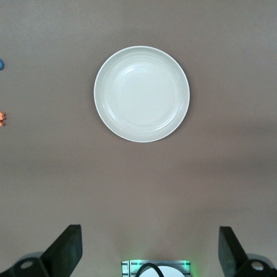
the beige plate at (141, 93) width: 19.9 centimetres
